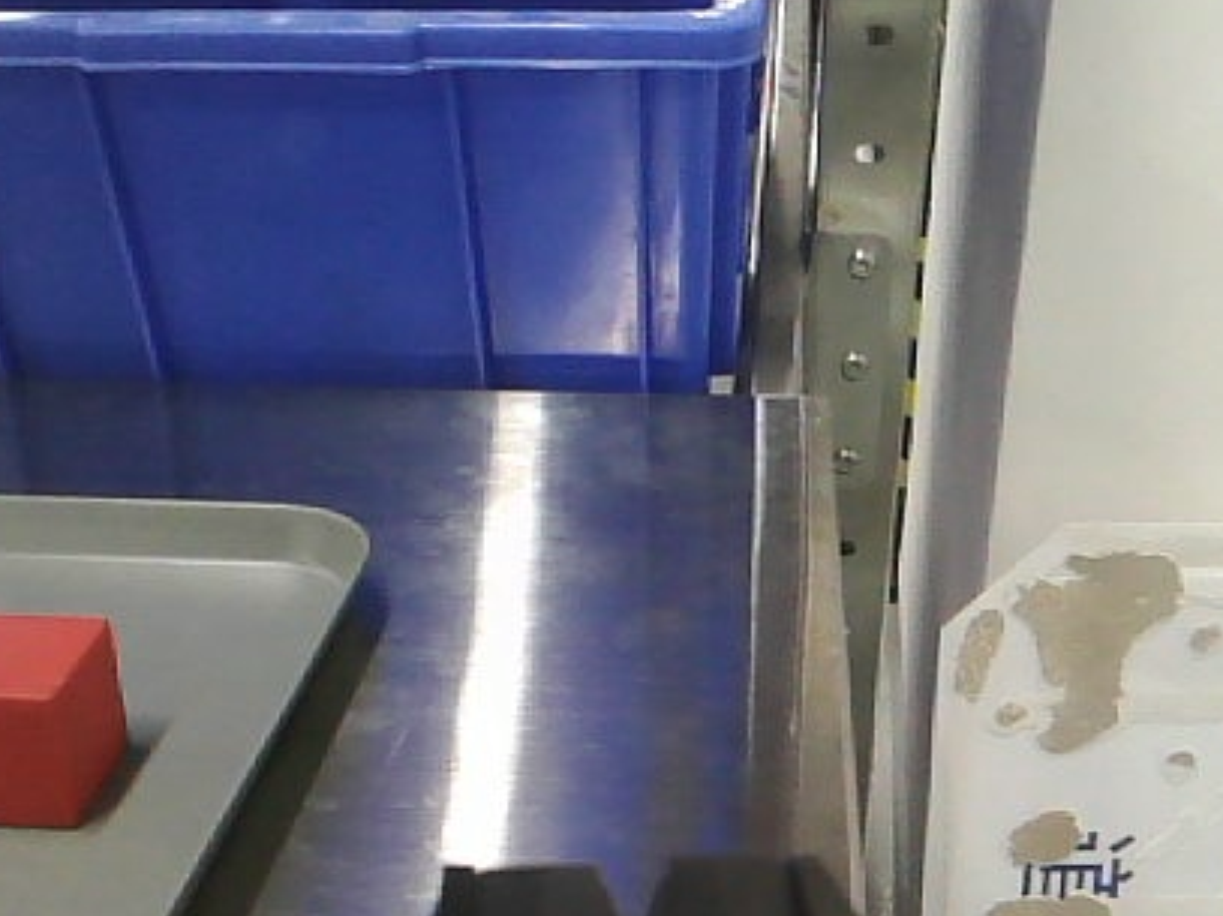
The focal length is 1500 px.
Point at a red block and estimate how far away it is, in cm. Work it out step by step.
Pixel: (10, 722)
Opposite edges: (9, 617), (9, 827)
Size in pixels = 827 - 617 = 210 px
Actual size ~ 4.7 cm
Depth = focal length * actual size / size in pixels = 1500 * 4.7 / 210 = 33.6 cm
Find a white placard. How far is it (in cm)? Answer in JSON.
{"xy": [1203, 851], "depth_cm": 86.0}
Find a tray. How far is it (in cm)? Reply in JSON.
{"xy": [244, 533], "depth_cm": 43.9}
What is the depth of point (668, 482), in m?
0.485
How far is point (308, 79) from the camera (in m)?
0.520
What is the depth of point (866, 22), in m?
0.634
